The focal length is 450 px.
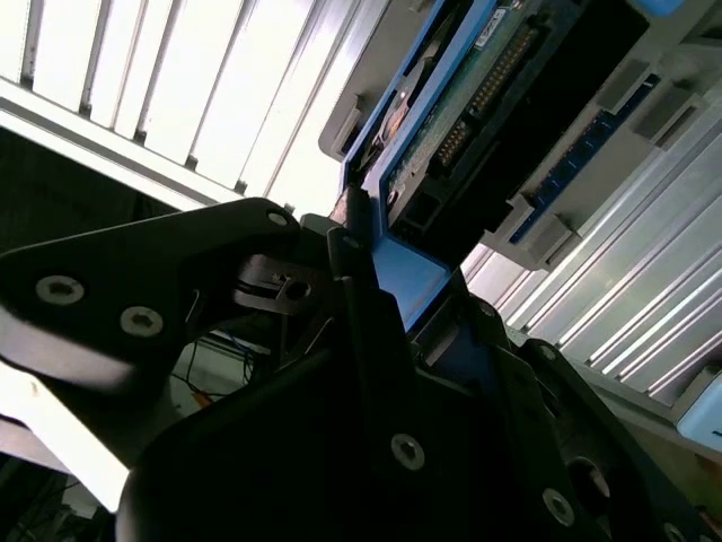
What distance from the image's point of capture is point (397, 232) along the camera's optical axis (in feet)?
0.44

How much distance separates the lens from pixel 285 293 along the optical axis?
0.11 meters

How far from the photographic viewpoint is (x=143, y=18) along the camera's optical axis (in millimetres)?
285

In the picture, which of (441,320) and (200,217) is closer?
(200,217)

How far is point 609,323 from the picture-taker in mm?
400

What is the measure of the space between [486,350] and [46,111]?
0.36 meters

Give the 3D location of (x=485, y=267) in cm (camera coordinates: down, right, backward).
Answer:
(0.0, 10.5, -37.3)

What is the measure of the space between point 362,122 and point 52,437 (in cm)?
27.1

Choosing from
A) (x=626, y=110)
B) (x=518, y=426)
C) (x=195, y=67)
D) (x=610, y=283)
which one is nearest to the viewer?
(x=518, y=426)

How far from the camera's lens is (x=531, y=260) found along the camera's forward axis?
357 millimetres

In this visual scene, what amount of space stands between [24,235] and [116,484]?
158.3 cm

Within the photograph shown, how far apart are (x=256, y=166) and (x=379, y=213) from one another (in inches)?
8.65

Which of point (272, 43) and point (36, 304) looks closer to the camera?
point (36, 304)

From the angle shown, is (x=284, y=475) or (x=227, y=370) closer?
(x=284, y=475)

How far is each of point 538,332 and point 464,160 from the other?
1.077ft

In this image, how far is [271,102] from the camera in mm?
310

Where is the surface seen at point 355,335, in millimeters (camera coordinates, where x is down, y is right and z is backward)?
(13, -1, -84)

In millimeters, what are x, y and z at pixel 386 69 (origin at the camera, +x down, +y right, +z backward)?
(-128, 17, -289)

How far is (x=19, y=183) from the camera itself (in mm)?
1231

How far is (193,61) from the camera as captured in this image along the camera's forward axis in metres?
0.30

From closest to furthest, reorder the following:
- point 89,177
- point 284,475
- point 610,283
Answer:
point 284,475
point 610,283
point 89,177

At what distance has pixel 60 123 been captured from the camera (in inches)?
12.68

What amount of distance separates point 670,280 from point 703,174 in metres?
0.09
